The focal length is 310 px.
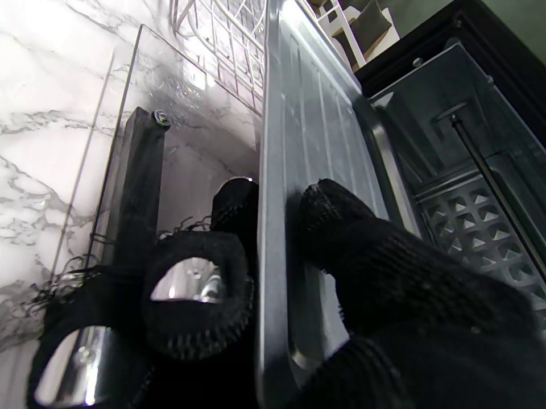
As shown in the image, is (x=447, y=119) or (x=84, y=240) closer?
(x=84, y=240)

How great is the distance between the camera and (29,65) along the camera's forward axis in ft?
0.504

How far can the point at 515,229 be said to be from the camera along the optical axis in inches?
11.47

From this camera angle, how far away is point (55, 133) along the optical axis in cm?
14.9

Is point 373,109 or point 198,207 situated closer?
point 198,207

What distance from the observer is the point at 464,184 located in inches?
13.56

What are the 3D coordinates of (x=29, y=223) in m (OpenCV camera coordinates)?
(-0.102, 0.008, 0.123)

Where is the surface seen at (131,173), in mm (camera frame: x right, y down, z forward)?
(-69, -15, 147)

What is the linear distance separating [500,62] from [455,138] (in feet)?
0.410

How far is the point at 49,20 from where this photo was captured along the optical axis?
6.97 inches

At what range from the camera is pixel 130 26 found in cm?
23.5

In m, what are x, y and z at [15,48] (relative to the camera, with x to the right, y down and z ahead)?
(-0.133, -0.081, 0.151)

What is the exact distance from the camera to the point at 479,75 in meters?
0.217

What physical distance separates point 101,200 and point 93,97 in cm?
6.9

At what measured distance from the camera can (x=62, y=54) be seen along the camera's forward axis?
0.569 feet

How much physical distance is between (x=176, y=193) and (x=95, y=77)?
8.7cm

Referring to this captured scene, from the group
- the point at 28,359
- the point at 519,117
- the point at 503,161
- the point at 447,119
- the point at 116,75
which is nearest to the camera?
the point at 28,359

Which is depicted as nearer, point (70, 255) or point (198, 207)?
point (70, 255)

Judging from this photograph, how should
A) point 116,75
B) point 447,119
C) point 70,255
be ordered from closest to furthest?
point 70,255 < point 116,75 < point 447,119

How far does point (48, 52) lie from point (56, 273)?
0.419 feet

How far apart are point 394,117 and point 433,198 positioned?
13.8 cm

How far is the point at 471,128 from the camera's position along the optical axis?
0.291m

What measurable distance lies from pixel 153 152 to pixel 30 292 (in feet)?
0.279
